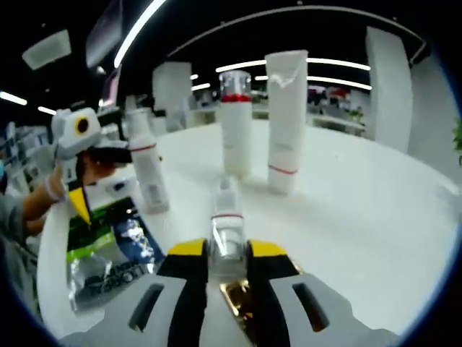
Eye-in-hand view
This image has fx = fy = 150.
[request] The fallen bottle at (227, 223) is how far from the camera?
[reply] 122 millimetres
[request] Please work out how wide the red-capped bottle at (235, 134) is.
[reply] 45 millimetres
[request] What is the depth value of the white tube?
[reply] 161 millimetres
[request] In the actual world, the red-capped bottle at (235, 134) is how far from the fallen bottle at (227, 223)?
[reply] 135 millimetres
